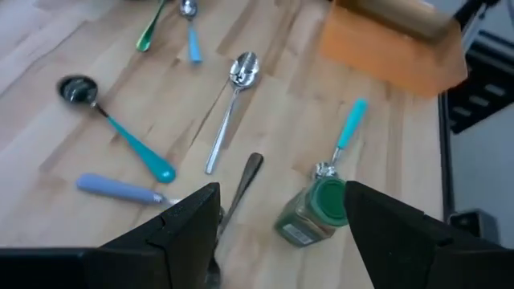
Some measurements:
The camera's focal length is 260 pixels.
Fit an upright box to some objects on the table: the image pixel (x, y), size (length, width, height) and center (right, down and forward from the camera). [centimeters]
1. teal handle utensil: [194, 53], [9.0, 1.7, 1.7], [-9.7, -15.5, 40.2] cm

